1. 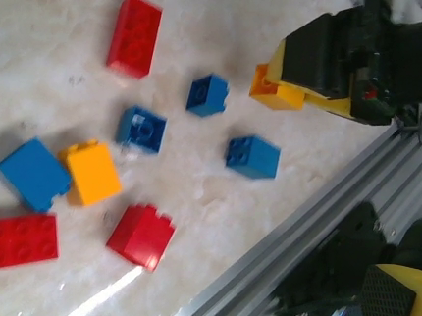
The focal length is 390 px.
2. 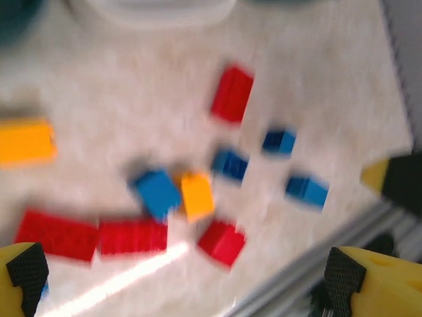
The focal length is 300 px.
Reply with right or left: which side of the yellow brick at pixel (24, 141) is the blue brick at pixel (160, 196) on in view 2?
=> right
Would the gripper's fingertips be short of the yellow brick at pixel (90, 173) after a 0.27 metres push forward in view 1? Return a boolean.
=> False
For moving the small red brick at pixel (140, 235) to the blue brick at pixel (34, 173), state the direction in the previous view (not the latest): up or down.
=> up
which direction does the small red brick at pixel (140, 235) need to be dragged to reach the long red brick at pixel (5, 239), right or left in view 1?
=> left
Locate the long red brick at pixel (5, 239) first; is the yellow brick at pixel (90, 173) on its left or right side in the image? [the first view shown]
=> right
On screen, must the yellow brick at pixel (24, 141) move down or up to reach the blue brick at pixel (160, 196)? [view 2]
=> down
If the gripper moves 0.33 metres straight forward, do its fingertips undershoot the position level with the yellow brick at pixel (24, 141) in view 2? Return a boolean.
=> False
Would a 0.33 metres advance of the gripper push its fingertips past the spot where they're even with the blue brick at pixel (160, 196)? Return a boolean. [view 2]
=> True
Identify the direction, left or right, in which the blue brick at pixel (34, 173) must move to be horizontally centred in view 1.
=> right
